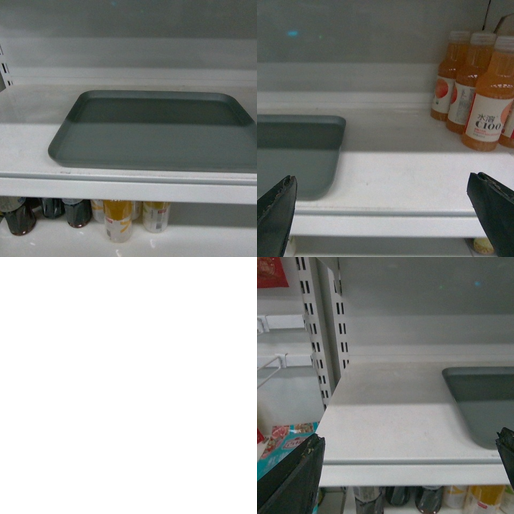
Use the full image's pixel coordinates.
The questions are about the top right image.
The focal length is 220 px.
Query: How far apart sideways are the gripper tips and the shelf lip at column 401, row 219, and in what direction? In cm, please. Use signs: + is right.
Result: 4.0
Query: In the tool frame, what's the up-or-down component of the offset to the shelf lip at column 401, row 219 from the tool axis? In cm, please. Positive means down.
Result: 16.7
